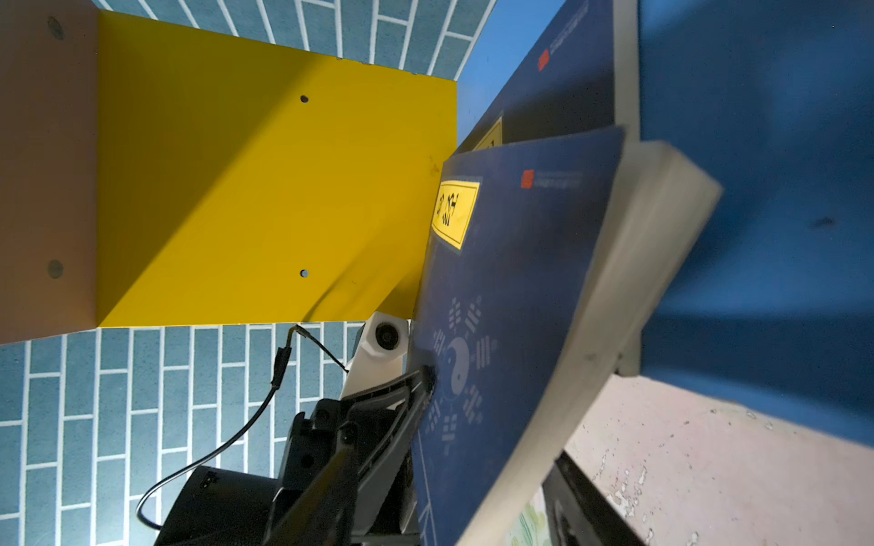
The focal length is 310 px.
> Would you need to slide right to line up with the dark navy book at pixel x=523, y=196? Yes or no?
Yes.
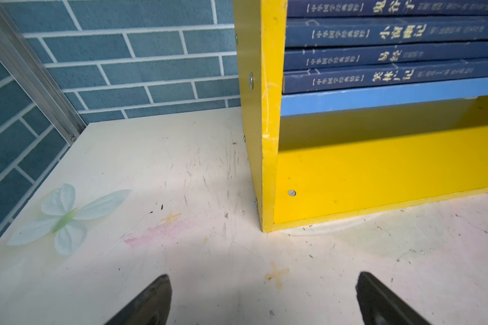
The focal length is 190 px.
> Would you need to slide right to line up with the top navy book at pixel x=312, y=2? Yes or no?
Yes.
